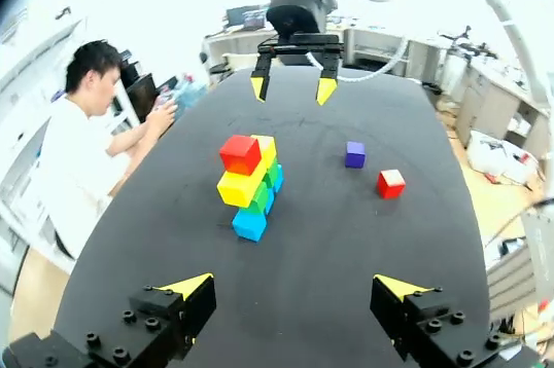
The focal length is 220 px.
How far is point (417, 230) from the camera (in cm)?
26.2
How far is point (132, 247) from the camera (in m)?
0.272
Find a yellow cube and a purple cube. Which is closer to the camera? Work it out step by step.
Yellow cube: pixel (237, 188), depth ≈ 21.4 cm
Purple cube: pixel (354, 160), depth ≈ 33.2 cm
Depths: 21.4 < 33.2
Answer: yellow cube
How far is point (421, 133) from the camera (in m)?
0.403
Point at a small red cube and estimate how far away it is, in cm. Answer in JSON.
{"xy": [390, 184], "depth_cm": 28.0}
